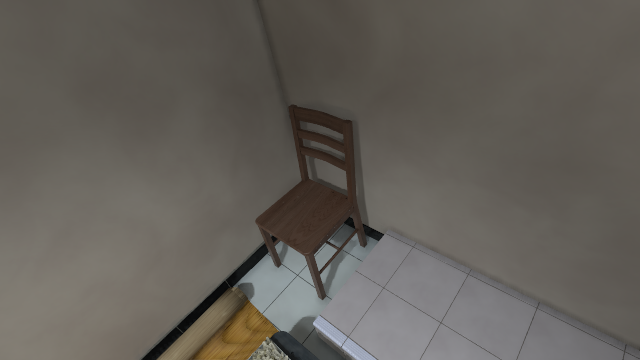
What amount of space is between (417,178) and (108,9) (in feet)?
4.609

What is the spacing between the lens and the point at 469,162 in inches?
50.92

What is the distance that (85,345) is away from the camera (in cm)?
146.5

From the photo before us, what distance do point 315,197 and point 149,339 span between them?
1174mm

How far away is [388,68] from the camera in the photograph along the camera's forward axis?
4.190 ft

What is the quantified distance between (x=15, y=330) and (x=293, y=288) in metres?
1.256

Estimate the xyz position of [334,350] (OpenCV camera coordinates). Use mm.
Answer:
(75, 886, 1672)

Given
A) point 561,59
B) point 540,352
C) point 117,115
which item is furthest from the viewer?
point 540,352

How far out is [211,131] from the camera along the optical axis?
1.584 m

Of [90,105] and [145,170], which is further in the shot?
[145,170]

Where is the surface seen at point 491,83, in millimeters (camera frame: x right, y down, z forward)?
(561, -315, 1052)

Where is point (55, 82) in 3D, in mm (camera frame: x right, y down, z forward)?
(-887, -327, 1079)

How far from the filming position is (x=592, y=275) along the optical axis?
1.235 meters

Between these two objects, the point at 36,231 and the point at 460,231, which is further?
the point at 460,231

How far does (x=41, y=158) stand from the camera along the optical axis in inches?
44.04

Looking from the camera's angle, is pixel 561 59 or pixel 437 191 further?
pixel 437 191

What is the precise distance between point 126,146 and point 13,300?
69.2 centimetres

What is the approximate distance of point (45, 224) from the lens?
1.193m

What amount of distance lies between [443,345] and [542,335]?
0.423 metres

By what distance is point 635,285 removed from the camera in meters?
1.145

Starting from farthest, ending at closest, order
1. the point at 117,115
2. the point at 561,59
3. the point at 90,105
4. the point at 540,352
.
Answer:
the point at 540,352 → the point at 117,115 → the point at 90,105 → the point at 561,59

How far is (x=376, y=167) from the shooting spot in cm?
169.6

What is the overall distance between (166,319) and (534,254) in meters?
1.848
